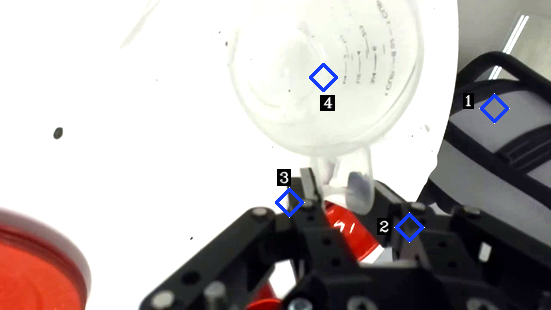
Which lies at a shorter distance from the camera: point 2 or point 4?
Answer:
Point 2
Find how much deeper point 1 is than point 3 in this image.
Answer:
0.640m
